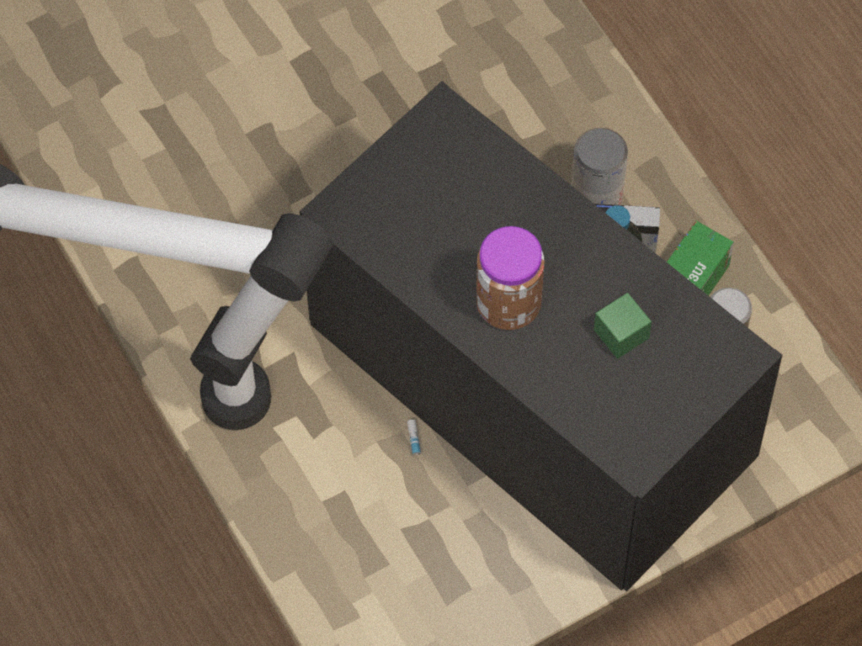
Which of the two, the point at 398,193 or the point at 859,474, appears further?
the point at 859,474

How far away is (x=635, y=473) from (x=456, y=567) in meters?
0.344

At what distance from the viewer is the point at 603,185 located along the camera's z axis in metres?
3.660

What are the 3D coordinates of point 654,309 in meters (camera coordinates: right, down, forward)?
(0.253, -0.015, 3.368)

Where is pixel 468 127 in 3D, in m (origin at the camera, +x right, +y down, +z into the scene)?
(0.044, -0.228, 3.475)

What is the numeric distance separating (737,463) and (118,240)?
805mm

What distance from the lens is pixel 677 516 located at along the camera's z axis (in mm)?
3462

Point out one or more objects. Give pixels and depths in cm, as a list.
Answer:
- box (702,256): 364.2 cm
- battery (413,437): 359.7 cm

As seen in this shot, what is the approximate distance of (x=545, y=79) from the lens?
12.571 ft

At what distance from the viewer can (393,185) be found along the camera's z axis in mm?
3441

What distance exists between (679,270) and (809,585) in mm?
543

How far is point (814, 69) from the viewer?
4759mm

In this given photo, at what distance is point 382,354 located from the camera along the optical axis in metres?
3.554

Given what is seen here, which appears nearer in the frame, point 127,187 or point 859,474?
point 127,187

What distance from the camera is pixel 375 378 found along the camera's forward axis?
363.5cm

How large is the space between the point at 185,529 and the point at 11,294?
0.482 meters

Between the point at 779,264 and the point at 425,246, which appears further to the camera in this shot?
the point at 779,264

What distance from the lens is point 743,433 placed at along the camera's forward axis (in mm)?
3450
